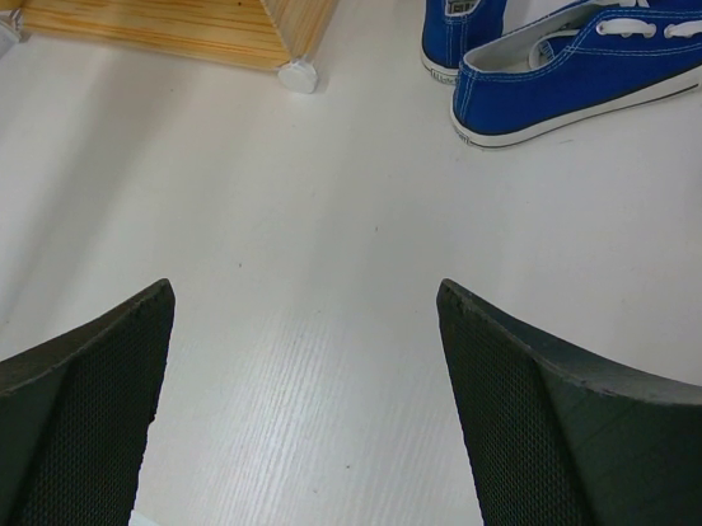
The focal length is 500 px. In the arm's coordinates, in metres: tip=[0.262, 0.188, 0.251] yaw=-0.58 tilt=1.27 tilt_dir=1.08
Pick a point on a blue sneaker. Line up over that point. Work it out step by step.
Blue sneaker: at (637, 42)
Spot straight below the gripper: (397, 372)
Offset right in the image ~ 0.193 m
Offset up in the image ~ 0.213 m
Image right, in the arm's axes = (cos(yaw), sin(yaw)) = (cos(-0.58), sin(-0.58)) = (0.836, -0.548)
Image up, in the arm's axes = (-sin(yaw), cos(yaw)) = (0.548, 0.836)
Move = offset right * image right + offset up * image up = 0.193 * (0.836, -0.548) + 0.213 * (0.548, 0.836) = (0.278, 0.072) m
Target = tip + move = (0.262, 0.188) + (0.278, 0.072) = (0.540, 0.260) m
Distance to move = sqrt(0.278**2 + 0.072**2) = 0.287 m
Lined up to begin with (within 0.02 m)? 0.287 >= 0.02, so no
